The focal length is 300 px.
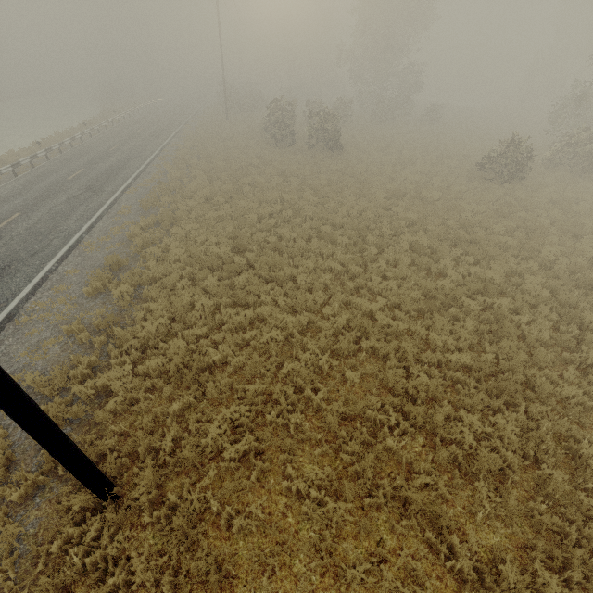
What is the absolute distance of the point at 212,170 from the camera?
810 inches

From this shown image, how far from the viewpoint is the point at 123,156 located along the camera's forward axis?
22.9 m

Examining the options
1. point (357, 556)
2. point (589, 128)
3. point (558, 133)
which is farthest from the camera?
point (558, 133)

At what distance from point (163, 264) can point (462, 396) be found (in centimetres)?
1068

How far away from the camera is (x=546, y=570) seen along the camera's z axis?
488cm

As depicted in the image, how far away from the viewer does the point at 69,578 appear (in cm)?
460

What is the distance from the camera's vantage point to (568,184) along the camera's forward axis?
61.9 ft

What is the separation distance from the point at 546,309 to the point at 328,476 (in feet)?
28.0

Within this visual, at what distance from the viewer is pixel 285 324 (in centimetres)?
898

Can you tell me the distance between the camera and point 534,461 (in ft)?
20.4

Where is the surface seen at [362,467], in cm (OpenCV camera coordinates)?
(130, 336, 583)

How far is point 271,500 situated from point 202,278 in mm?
7454

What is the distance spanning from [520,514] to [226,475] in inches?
217

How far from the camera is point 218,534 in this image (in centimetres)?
523

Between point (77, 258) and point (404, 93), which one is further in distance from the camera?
point (404, 93)

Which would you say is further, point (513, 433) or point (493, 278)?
point (493, 278)

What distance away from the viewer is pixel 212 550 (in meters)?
4.96

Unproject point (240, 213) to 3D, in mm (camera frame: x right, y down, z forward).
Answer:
(-2817, -4167, 14898)

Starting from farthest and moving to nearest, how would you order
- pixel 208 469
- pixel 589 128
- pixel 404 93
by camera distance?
1. pixel 404 93
2. pixel 589 128
3. pixel 208 469

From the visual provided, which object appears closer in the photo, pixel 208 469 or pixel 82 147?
pixel 208 469
